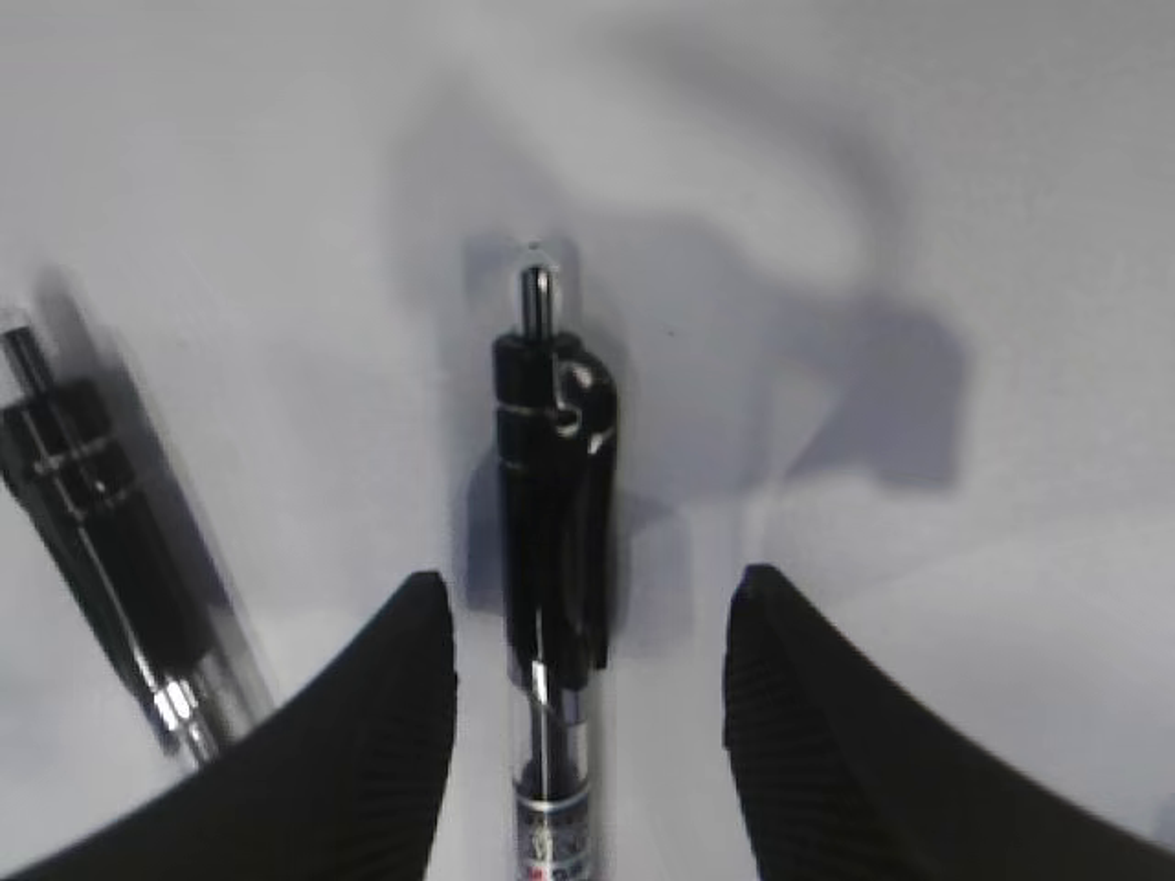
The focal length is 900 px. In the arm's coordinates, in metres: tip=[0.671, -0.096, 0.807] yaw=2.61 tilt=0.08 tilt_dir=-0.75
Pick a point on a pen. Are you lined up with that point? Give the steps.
Pen: pixel (553, 386)
Spot straight below the gripper: (582, 593)
Offset right in the image ≈ -0.003 m
Offset up in the image ≈ 0.029 m
Image right, in the arm's axes = (cos(yaw), sin(yaw)) = (cos(2.61), sin(2.61)) = (-0.862, 0.507)
Image up, in the arm's axes = (-sin(yaw), cos(yaw)) = (-0.507, -0.862)
Move = offset right × image right + offset up × image up = -0.003 × (-0.862, 0.507) + 0.029 × (-0.507, -0.862) = (-0.012, -0.027) m
Target = tip + move = (0.671, -0.096) + (-0.012, -0.027) = (0.659, -0.123) m
Distance to move = √((-0.012)² + (-0.027)²) = 0.030 m
Lined up (within 0.02 m)? 0.030 ≥ 0.02, so no
